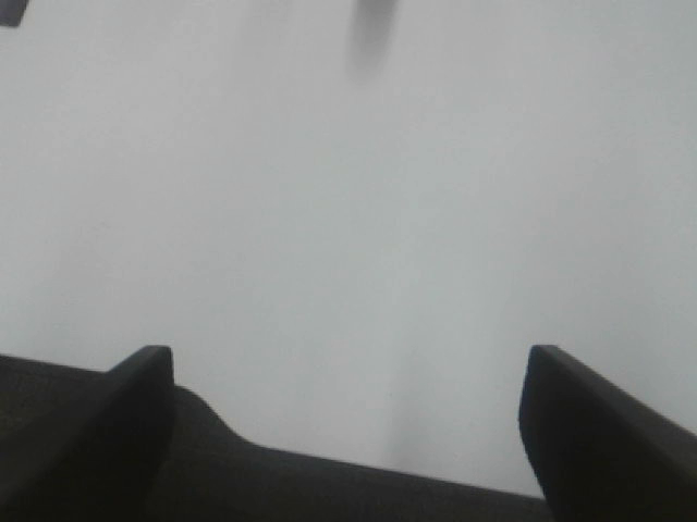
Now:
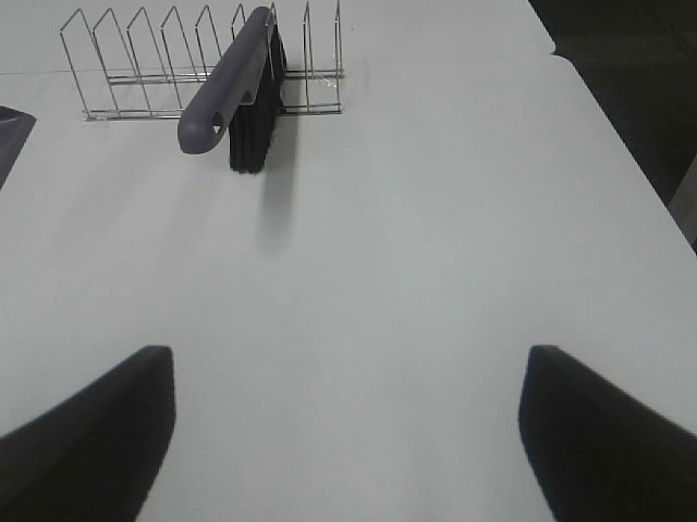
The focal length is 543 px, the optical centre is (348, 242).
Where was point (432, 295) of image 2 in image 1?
[551, 158]
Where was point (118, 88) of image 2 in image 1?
out of view
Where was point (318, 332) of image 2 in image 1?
[405, 182]
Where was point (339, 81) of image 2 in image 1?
out of view
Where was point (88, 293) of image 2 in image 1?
[147, 87]
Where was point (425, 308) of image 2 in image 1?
[538, 174]
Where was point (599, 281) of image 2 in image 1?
out of view
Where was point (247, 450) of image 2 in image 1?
[312, 303]
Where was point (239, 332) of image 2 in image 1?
[314, 166]
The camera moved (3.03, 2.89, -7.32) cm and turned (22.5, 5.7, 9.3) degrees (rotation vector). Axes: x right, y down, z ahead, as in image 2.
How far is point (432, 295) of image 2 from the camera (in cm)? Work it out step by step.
Match in image 1: (551, 158)
Lens distortion: small
With the camera's turn undone = (551, 158) rotated by (-22.5, -5.7, -9.3) degrees = (494, 346)
Parallax in x = 494 − 432 = 62 px
Pixels from centre = 494 − 348 = 146 px
Depth = (focal length × move right − pixels from centre × move ahead) ÷ parallax = (543 × 3.03 − 146 × (-7.32)) ÷ 62 = (1645.29 − (-1068.72)) ÷ 62 = 2714.01 ÷ 62 = 43.8 cm
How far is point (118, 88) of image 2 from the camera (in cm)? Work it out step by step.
Match in image 1: out of view, so can't triangulate
Estimated depth ≈ 68.9 cm
